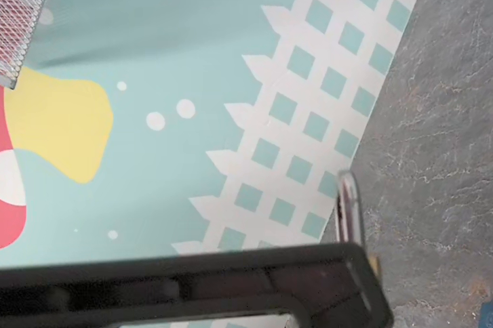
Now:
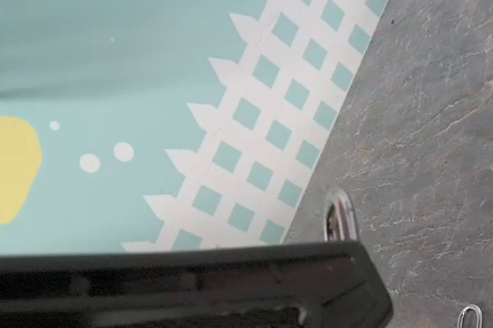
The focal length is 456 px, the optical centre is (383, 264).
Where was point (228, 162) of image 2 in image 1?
[285, 114]
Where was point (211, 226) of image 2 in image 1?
[271, 179]
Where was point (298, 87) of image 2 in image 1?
[352, 30]
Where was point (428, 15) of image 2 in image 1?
out of view
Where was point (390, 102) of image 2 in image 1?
[447, 42]
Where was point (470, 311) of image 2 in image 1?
out of view
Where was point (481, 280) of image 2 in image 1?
out of view
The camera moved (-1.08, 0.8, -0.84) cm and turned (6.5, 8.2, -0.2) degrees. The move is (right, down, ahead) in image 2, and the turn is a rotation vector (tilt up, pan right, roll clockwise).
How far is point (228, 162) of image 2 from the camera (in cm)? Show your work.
In image 1: (285, 114)
Lens distortion: small, but non-square pixels can throw off triangulation
Estimated depth ~ 60.7 cm
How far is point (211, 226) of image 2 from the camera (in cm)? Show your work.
In image 1: (271, 179)
Lens distortion: small, but non-square pixels can throw off triangulation
Estimated depth ~ 60.9 cm
